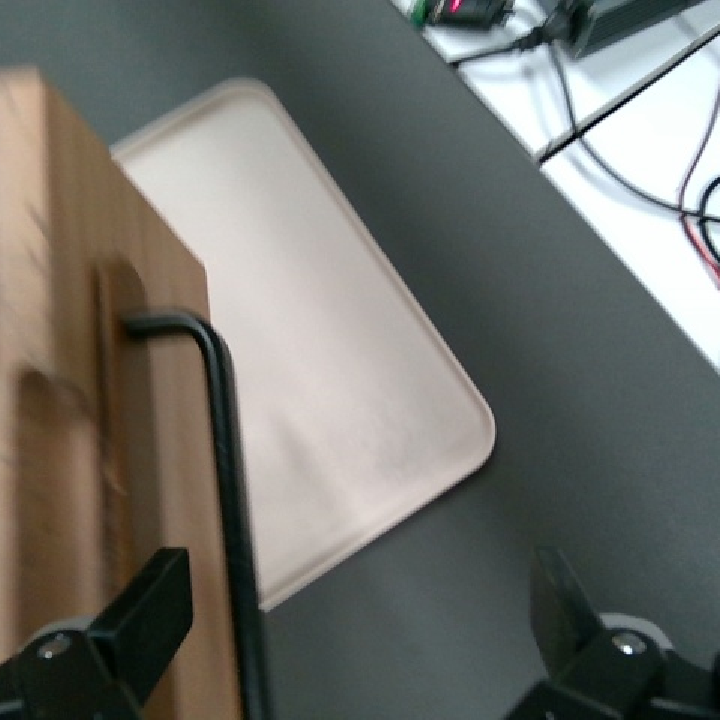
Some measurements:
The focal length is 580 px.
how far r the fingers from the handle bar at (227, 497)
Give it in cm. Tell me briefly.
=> The straight-line distance between the gripper tips and the handle bar at (227, 497) is 4.7 centimeters.
